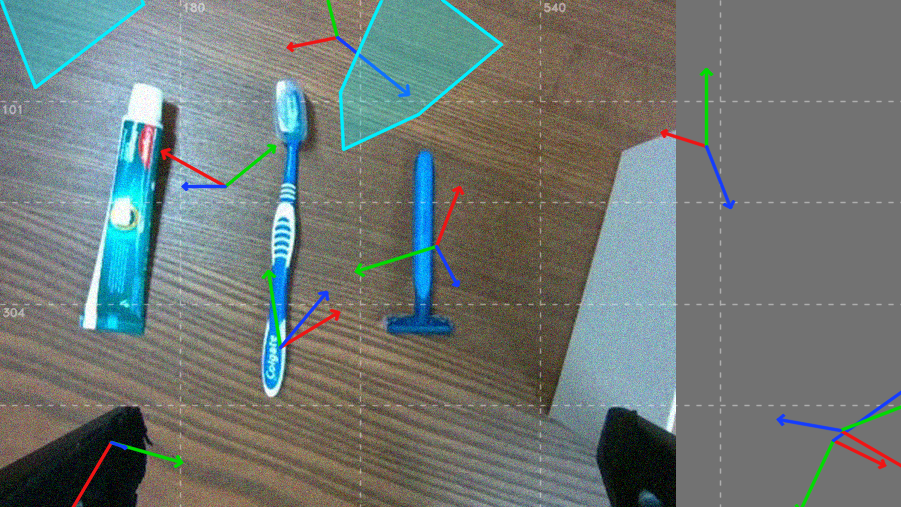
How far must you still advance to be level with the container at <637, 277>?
about 0.159 m

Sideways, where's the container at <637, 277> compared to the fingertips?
right 0.145 m

